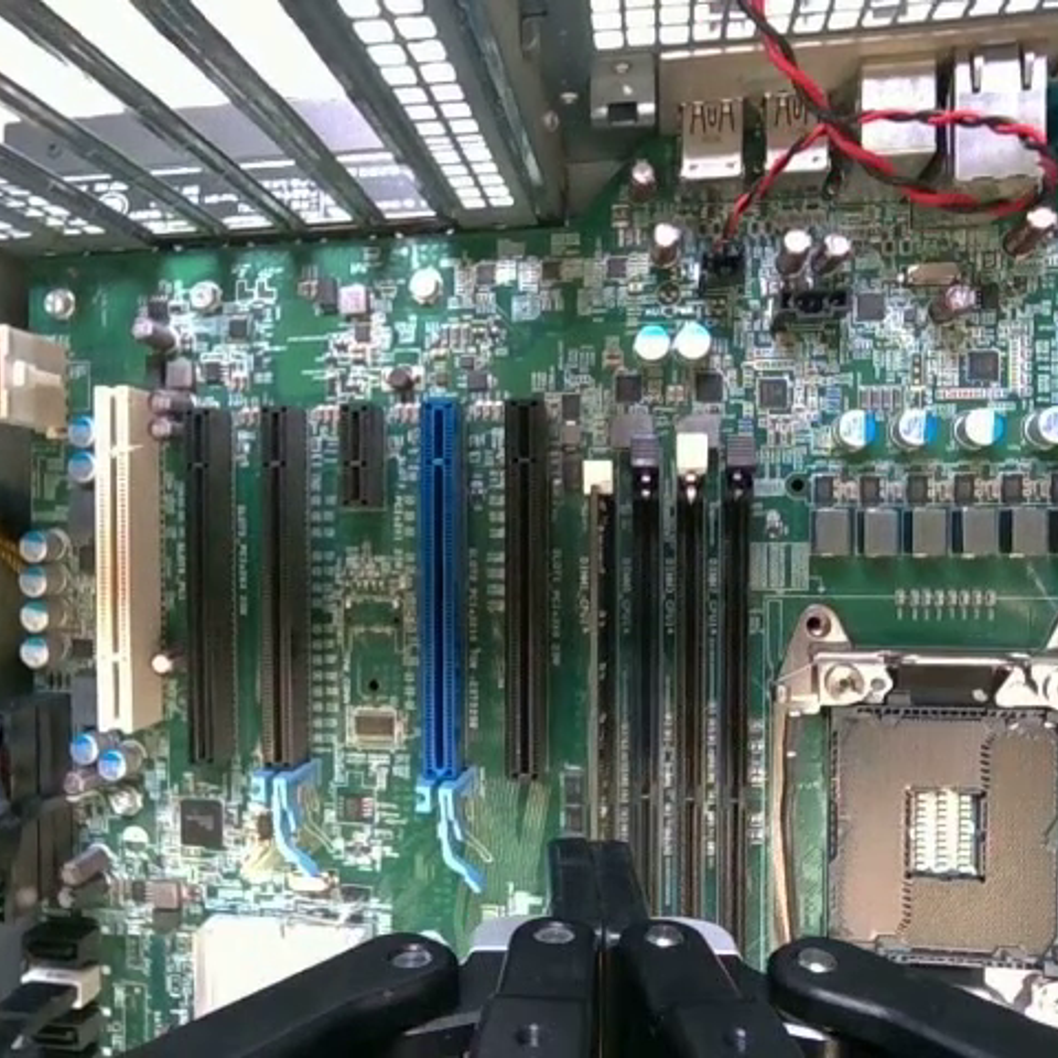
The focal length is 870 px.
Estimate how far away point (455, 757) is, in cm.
20.8
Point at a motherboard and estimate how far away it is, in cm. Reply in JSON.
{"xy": [369, 660], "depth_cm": 22.0}
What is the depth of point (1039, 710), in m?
0.19
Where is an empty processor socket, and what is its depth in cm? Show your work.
Position in the image: (953, 829)
Opposite edges: (942, 959), (952, 708)
Size in the image = sqrt((952 - 942)^2 + (959 - 708)^2) = 251 px
Physical size ≈ 5.8 cm
Depth = focal length * physical size / size in the image = 870 * 5.8 / 251 = 20.1 cm
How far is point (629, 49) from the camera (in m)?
0.17
